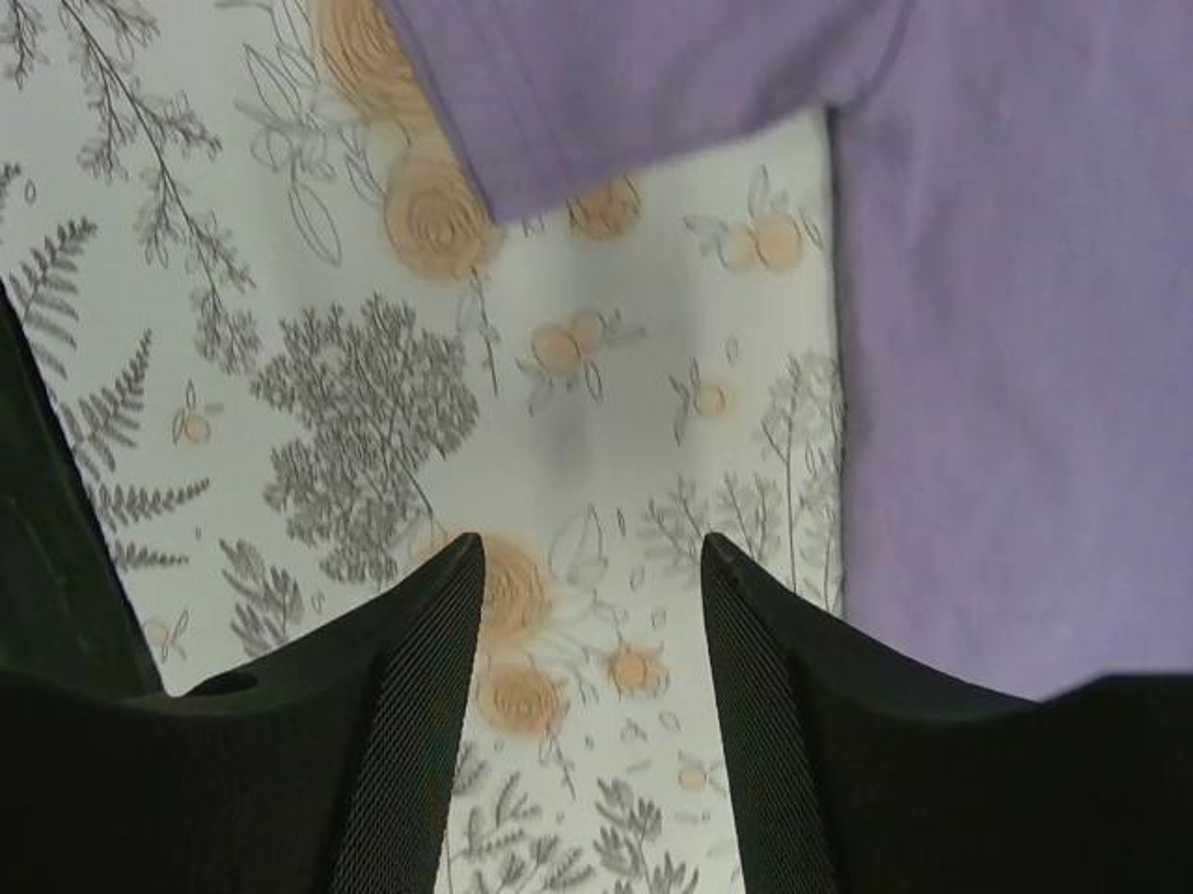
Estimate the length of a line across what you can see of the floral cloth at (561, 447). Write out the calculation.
Actual span ≈ 21.1 cm
Edges: (73, 447), (836, 447)
Span in the image = 836 − 73 = 763 px
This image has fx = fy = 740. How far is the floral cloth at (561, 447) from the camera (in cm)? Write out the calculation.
Depth = focal length × actual span / span in the image = 740 × 21.1 / 763 = 20.5 cm
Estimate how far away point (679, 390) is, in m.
0.191
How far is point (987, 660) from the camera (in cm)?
22.0
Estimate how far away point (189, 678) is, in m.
0.234
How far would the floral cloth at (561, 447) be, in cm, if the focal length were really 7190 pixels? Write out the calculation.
Depth = focal length × actual span / span in the image = 7190 × 21.1 / 763 = 198.8 cm
